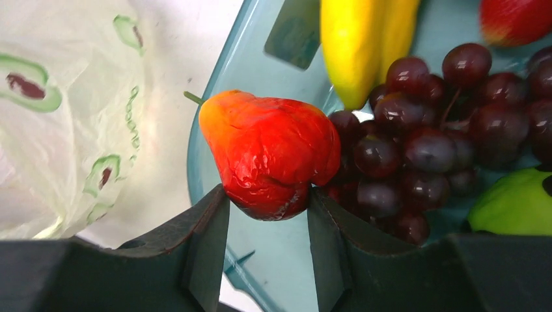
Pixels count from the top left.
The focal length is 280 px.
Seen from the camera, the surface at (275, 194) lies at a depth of 0.12 m.
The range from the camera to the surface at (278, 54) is 0.18 m.
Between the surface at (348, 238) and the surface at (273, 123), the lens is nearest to the surface at (348, 238).
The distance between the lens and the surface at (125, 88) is 0.27 m.
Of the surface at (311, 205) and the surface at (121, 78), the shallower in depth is the surface at (311, 205).
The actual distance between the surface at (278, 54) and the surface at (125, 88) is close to 0.17 m.
